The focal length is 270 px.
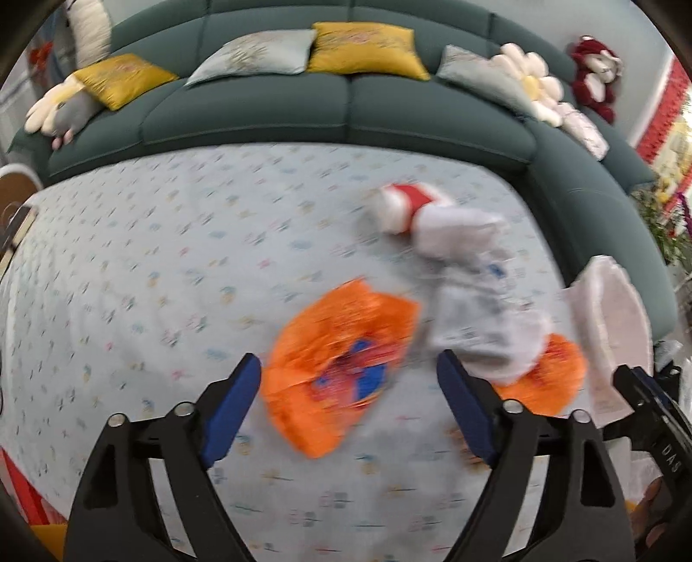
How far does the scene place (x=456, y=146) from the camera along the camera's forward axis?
2.411 feet

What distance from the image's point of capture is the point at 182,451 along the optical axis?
5.3 cm

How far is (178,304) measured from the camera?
8.80 inches

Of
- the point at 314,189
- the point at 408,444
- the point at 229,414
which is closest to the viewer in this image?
the point at 229,414

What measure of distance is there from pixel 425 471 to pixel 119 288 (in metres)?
0.36

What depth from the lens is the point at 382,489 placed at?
16.1 centimetres

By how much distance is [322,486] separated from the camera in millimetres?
160

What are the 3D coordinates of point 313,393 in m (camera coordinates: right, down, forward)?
(-0.025, 0.086, 0.191)

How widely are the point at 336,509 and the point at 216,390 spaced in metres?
0.16

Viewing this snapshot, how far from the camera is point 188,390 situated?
18.5 cm

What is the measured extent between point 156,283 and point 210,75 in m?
0.84

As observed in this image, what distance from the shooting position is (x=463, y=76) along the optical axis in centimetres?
68.9

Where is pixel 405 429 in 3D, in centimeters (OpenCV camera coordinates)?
(4.8, 12.1, 19.0)

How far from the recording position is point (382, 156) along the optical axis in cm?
38.1

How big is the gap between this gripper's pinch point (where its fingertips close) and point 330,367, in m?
0.09

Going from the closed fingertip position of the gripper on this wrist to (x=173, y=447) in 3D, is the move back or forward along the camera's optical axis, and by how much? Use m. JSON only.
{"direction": "back", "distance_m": 0.077}

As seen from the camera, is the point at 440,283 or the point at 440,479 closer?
the point at 440,479

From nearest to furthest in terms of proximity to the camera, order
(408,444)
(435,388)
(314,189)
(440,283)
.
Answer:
(408,444)
(435,388)
(440,283)
(314,189)

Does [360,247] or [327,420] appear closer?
[327,420]

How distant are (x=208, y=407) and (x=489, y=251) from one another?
0.25 metres

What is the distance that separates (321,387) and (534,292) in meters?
0.28

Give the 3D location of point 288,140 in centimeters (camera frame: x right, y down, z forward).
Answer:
(-17.6, -42.3, 71.0)

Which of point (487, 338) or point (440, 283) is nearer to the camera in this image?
point (487, 338)

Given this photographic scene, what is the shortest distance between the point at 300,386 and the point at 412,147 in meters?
0.79

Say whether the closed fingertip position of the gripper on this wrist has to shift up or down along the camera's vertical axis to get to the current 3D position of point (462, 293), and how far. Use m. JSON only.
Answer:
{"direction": "up", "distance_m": 0.023}

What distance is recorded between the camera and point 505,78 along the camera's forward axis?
662mm

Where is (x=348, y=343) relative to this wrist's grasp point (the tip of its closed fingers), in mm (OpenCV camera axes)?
(2, 15, 82)
